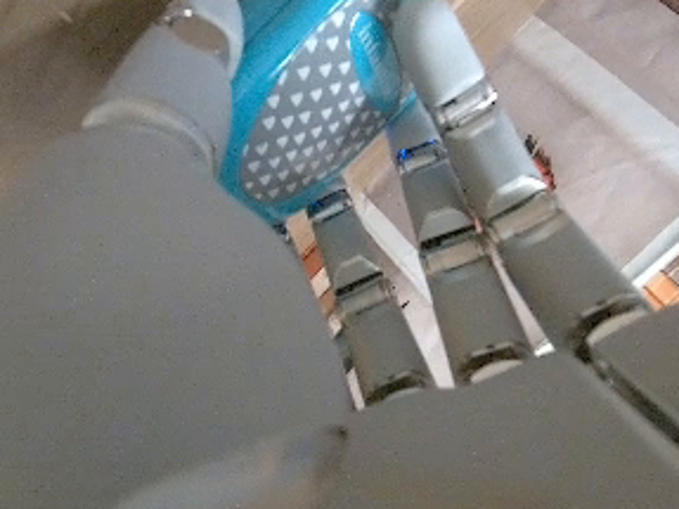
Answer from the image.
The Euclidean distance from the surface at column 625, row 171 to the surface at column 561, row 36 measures 10.7 cm.
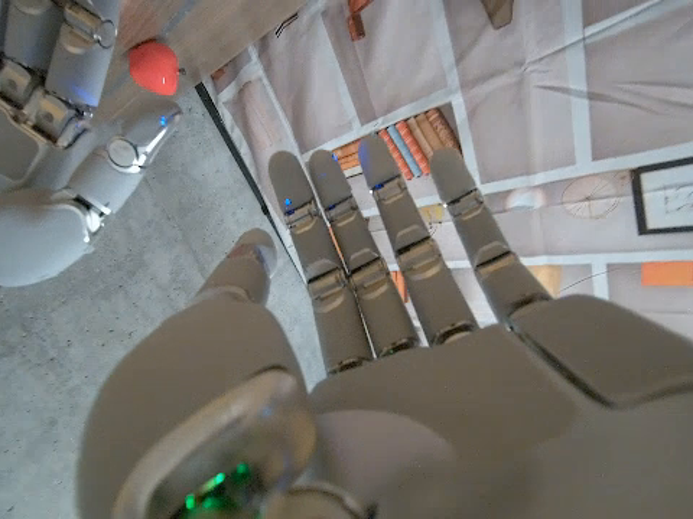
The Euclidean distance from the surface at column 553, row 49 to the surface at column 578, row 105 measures 7.5 cm.
